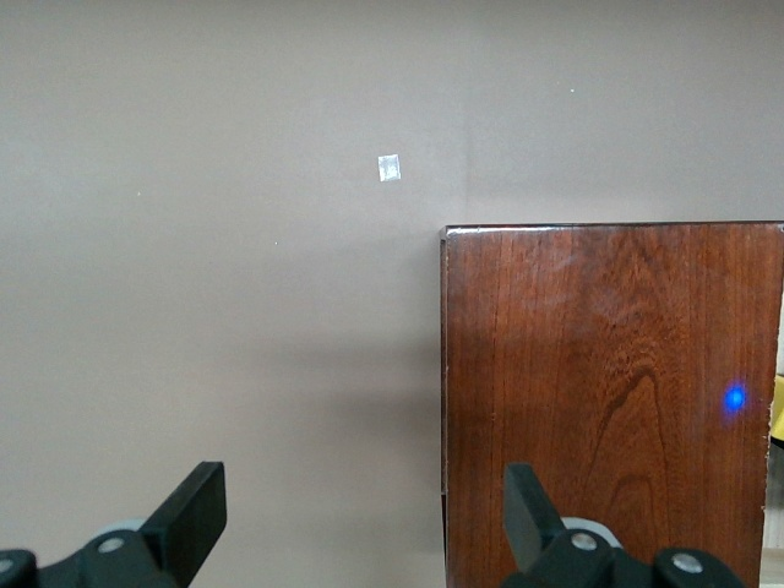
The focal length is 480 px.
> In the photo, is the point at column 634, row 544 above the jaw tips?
No.
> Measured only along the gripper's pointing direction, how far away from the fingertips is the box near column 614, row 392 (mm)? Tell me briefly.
208 millimetres more.
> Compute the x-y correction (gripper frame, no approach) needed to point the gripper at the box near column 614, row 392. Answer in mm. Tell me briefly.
Move 183 millimetres to the right and 30 millimetres down.
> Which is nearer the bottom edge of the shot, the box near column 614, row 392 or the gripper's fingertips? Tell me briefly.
The gripper's fingertips are nearer the bottom of the shot than the box near column 614, row 392.
